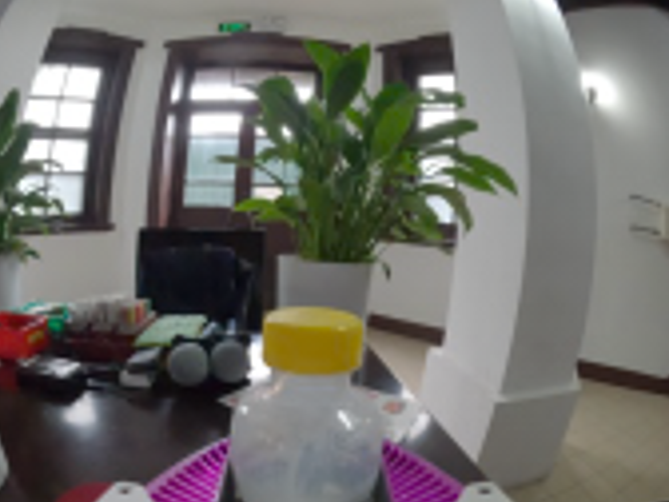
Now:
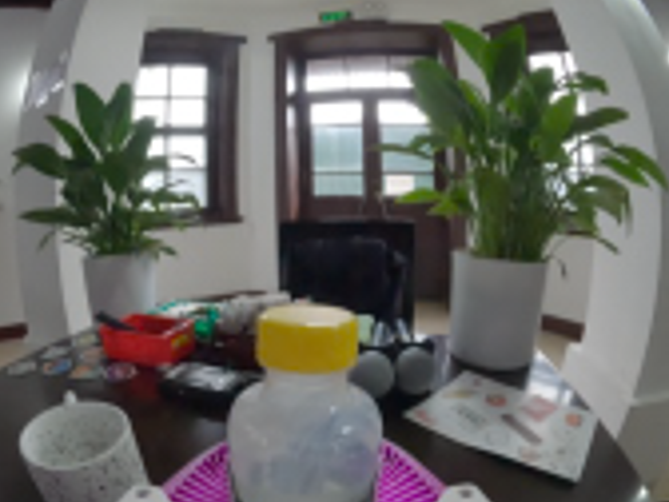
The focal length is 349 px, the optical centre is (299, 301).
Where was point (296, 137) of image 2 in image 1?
[174, 146]
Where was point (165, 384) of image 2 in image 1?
[20, 372]
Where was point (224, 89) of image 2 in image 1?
[114, 94]
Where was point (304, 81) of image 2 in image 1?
[190, 90]
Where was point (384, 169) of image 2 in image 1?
[254, 181]
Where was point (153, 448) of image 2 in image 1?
[9, 425]
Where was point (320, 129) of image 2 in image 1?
[198, 139]
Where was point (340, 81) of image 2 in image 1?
[225, 92]
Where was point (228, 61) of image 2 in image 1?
[123, 65]
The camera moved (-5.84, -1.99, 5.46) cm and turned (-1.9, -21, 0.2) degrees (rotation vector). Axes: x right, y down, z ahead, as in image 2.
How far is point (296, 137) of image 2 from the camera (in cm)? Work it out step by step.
In image 1: (174, 146)
Lens distortion: too large to triangulate
Estimated depth ≈ 336.6 cm
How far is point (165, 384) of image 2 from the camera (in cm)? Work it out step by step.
In image 1: (20, 372)
Lens distortion: too large to triangulate
Estimated depth ≈ 40.5 cm
